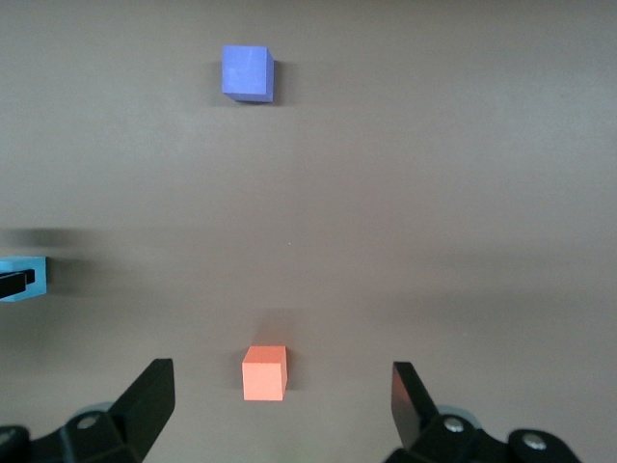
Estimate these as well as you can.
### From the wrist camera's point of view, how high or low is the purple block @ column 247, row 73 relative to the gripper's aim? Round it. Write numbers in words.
Twenty-three centimetres up.

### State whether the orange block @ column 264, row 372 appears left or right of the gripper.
Left.

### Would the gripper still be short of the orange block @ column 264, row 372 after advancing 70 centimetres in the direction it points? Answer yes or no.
No.

